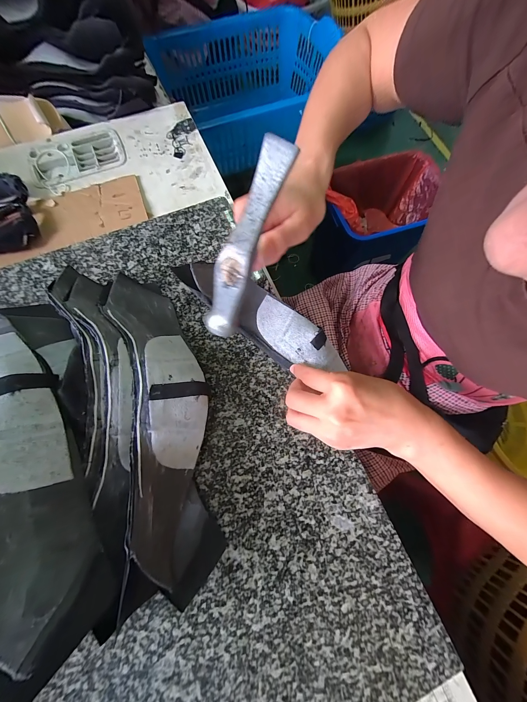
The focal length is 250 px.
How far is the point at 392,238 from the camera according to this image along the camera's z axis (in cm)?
85.0

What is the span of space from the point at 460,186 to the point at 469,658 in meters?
0.764

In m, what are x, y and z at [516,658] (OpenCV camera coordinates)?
(0.373, 0.453, 0.362)

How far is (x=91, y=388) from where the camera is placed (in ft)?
0.699

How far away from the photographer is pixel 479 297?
0.723ft

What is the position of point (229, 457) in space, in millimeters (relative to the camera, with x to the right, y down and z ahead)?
(-38, 119, 275)

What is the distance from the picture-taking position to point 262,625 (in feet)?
0.771

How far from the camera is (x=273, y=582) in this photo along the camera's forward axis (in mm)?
245

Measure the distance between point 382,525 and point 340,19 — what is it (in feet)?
6.463

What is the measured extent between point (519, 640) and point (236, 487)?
20.44 inches

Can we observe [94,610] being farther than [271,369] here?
No

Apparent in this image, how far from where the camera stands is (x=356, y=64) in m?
0.263

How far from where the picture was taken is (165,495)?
231mm

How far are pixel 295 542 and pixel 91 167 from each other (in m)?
0.604

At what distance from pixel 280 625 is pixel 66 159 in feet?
2.266

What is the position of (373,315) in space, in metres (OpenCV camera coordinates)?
(0.184, -0.060, 0.413)

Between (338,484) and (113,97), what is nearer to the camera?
(338,484)

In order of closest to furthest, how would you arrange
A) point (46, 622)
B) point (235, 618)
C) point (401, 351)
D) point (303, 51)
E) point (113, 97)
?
point (46, 622)
point (235, 618)
point (401, 351)
point (113, 97)
point (303, 51)

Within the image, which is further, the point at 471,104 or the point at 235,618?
the point at 235,618

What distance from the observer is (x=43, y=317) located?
0.298 meters

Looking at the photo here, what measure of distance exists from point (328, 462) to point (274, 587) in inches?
5.12

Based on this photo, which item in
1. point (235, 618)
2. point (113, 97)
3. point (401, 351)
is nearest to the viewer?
point (235, 618)

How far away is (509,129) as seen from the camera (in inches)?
6.91
